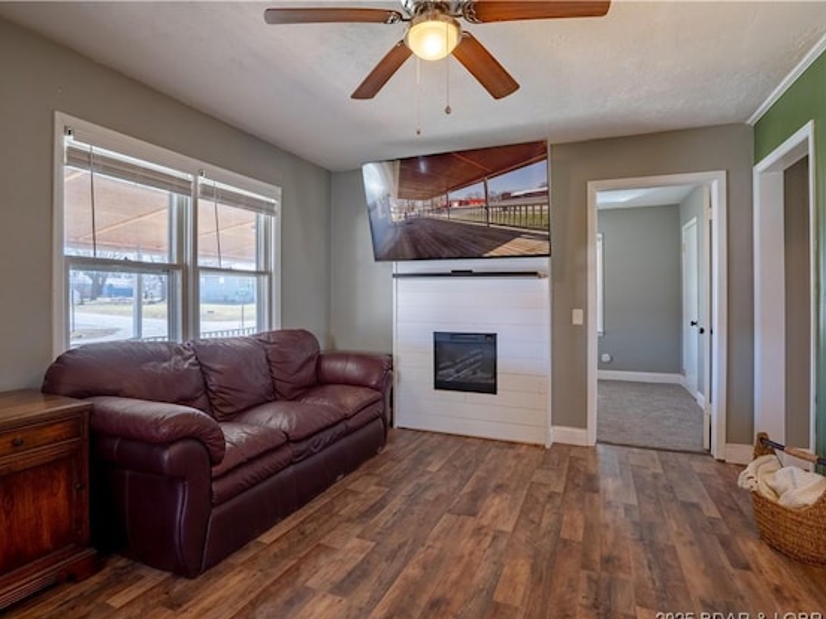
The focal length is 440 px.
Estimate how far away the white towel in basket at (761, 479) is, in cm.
231.4
